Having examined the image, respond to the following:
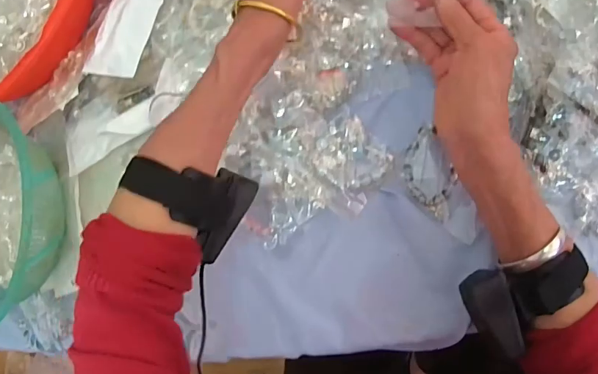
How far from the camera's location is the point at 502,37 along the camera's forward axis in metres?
0.283

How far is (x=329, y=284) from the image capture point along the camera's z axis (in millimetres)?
369

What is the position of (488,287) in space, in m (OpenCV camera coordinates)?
(0.130, 0.069, 0.286)

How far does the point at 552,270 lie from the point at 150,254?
0.260 meters

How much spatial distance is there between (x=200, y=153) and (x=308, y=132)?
0.123m

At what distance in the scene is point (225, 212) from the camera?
315 millimetres

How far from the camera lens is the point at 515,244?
28.6 cm

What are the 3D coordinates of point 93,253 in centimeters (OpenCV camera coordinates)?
(-12.2, 4.1, 24.8)

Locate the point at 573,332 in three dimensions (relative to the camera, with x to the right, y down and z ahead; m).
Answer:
(0.191, 0.102, 0.259)

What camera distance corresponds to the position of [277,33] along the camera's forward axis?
28.7 centimetres

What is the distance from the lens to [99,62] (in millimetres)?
406

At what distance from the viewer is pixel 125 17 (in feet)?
1.322

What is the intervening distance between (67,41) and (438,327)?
48.5cm

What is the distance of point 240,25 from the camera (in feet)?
0.921

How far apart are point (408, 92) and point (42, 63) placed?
1.227 feet

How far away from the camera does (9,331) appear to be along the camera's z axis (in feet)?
1.475
